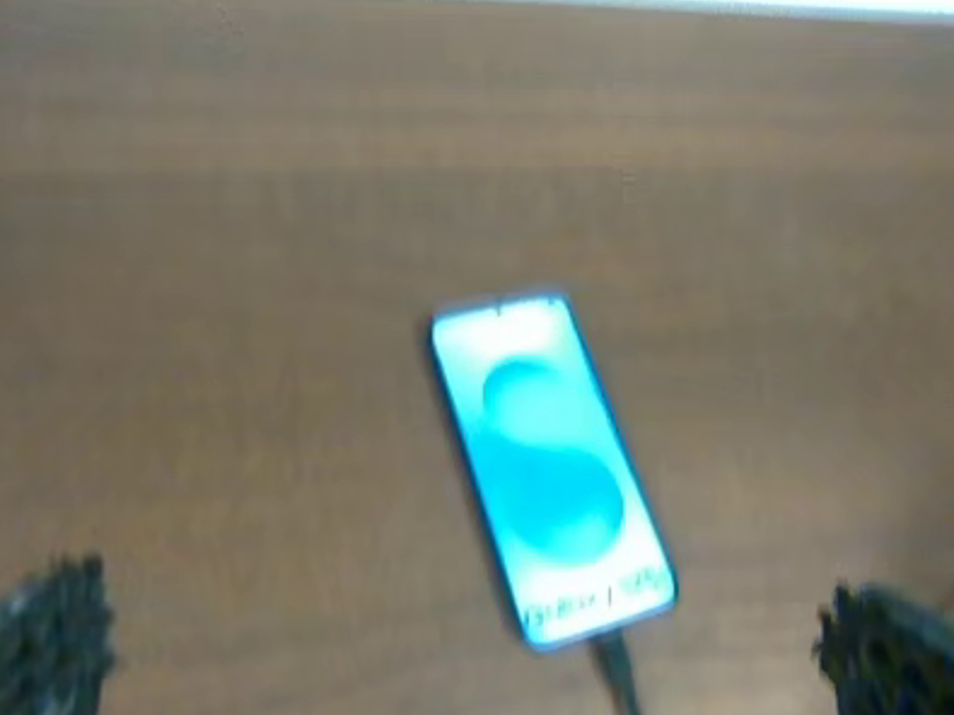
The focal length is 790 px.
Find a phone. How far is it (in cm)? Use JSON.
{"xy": [554, 474], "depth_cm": 36.1}
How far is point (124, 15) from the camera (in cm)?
45.0
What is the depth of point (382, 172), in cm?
43.4
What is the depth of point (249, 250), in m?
0.40
